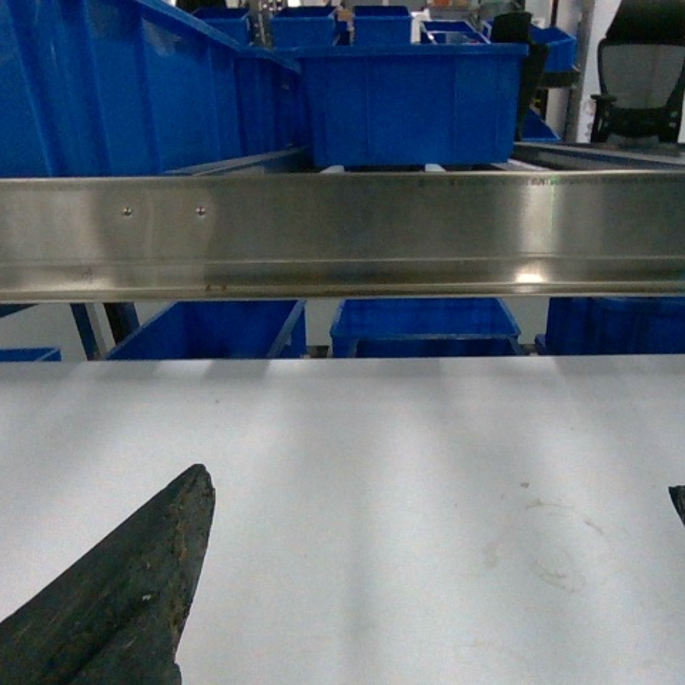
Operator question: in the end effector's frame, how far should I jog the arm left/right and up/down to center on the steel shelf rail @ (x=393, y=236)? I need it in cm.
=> left by 1.7, down by 8.1
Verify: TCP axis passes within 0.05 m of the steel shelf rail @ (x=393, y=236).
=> no
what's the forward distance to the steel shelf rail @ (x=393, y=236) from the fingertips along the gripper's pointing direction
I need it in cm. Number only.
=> 36.7
